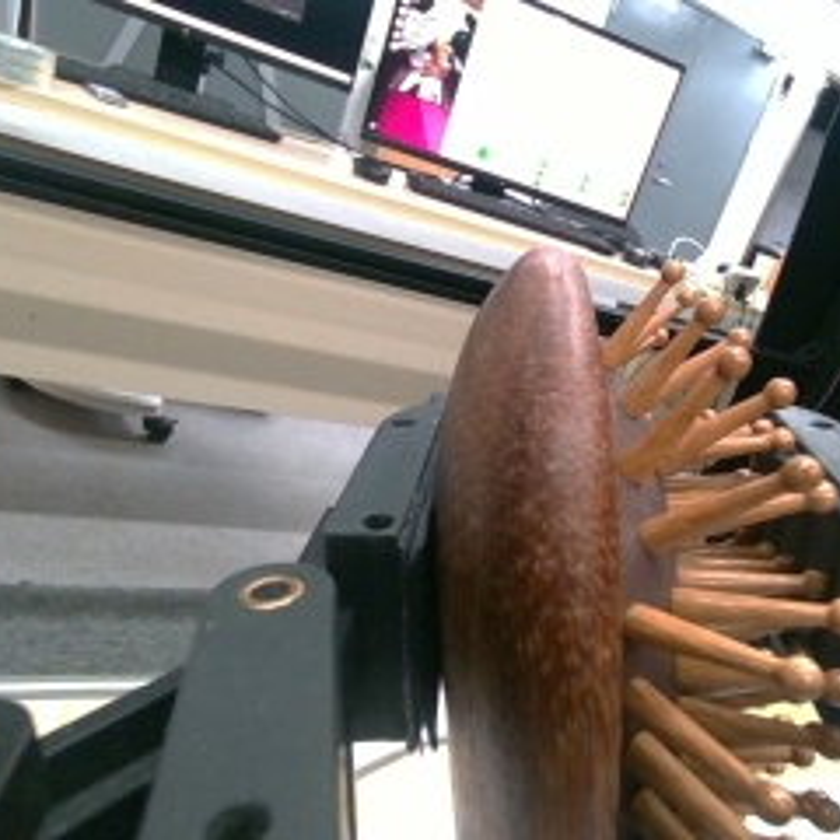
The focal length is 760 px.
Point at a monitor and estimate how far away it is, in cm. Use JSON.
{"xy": [516, 96], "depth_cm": 153.3}
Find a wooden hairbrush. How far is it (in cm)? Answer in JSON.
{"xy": [607, 600], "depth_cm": 7.1}
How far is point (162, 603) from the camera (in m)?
1.269
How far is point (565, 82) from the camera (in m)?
1.549
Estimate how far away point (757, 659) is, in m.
0.081
